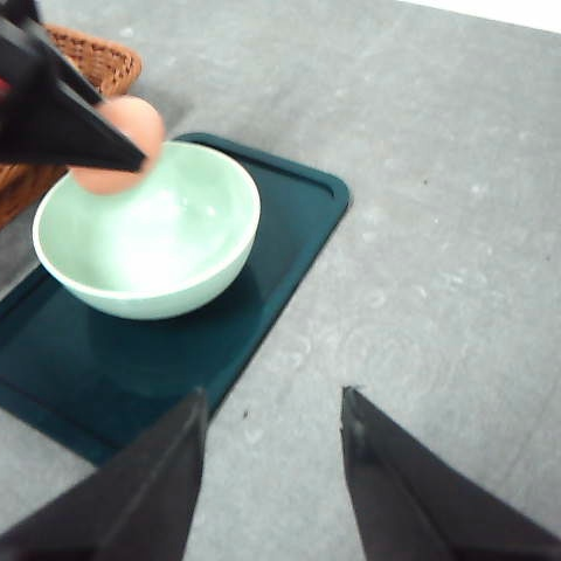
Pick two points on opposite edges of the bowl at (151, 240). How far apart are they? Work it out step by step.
True size ≈ 12.7 cm
Edge pixels: (47, 269), (259, 200)
Size in the image = √((259 - 47)² + (269 - 200)²) = 223 px
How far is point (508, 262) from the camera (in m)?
0.370
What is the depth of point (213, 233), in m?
0.356
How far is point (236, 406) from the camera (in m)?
0.306
